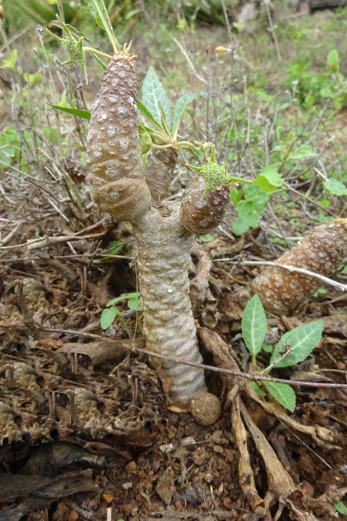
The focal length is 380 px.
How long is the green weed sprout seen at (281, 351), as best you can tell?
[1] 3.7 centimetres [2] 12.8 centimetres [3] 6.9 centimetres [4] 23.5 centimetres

[3]

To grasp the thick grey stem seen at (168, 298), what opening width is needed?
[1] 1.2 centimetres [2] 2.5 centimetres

[2]

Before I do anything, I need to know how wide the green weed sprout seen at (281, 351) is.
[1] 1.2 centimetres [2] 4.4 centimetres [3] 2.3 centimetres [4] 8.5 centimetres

[2]

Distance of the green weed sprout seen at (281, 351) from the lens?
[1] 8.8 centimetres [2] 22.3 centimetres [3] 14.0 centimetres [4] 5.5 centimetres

[2]

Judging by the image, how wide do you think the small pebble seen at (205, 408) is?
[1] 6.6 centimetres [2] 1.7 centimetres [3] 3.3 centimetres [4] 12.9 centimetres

[2]

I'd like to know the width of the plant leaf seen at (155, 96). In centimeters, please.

1.6 centimetres.

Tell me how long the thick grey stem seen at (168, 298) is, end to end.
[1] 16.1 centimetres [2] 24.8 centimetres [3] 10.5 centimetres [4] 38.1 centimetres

[3]

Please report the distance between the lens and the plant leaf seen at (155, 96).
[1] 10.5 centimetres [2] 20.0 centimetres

[2]

